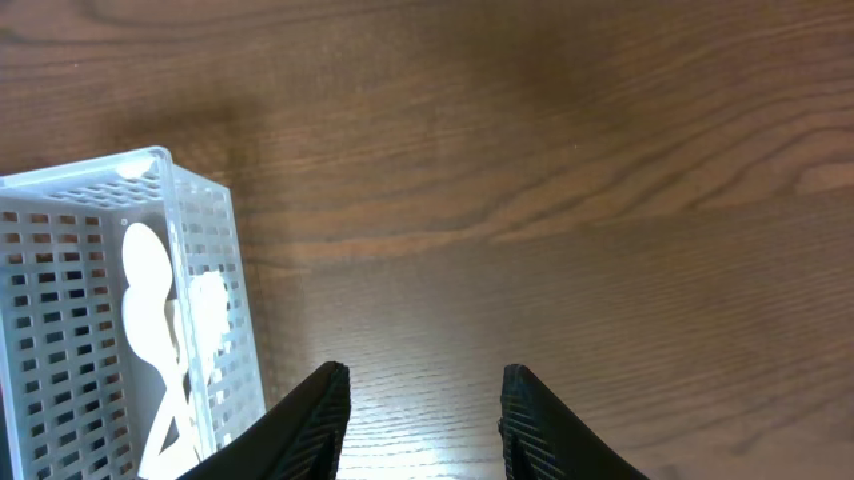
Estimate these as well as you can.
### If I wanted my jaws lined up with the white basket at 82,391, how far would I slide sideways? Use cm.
23.8 centimeters to the left.

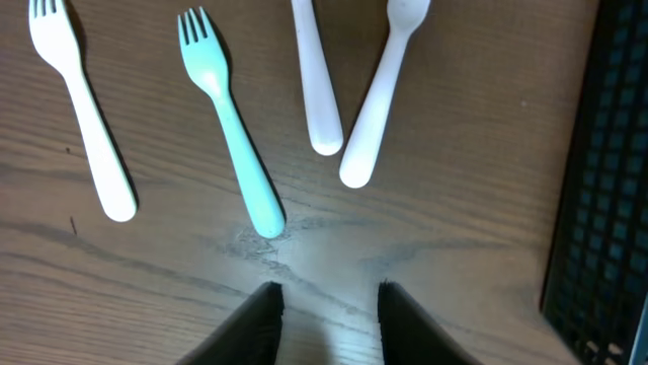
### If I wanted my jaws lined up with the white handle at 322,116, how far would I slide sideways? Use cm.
0.2 centimeters to the left.

